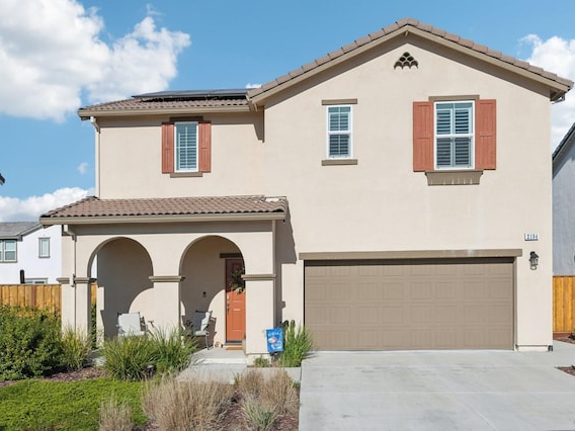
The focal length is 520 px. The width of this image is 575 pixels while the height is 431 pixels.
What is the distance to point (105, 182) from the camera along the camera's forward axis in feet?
47.8

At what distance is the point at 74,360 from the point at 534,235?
1114 centimetres

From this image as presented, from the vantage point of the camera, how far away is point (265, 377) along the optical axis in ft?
31.4

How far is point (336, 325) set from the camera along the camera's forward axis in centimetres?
1318

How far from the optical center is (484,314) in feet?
43.2

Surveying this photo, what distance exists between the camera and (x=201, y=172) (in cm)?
1427

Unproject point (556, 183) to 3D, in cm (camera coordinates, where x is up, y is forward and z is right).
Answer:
(126, 2065, 1063)

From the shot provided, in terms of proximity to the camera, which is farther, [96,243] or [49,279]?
[49,279]

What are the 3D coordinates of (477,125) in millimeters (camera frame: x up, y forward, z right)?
(2237, 13034, 4739)

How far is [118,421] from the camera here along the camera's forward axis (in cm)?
695

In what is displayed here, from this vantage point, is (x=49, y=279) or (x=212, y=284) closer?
(x=212, y=284)

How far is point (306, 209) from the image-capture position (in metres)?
13.3

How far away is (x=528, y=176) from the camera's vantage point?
13016 millimetres

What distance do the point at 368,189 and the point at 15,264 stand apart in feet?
104

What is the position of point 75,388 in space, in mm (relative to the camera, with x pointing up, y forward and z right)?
(-3151, 9500, -3872)

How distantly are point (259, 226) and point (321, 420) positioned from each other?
5.44 m

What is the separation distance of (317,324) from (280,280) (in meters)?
1.44

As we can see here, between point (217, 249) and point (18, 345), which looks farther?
point (217, 249)

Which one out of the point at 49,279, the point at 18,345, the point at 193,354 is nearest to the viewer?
the point at 18,345

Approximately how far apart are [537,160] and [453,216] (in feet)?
8.14

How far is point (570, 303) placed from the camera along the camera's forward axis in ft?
50.1

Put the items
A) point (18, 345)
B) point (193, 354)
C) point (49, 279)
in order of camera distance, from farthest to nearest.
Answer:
1. point (49, 279)
2. point (193, 354)
3. point (18, 345)

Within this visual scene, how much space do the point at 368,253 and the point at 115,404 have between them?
7.45 m
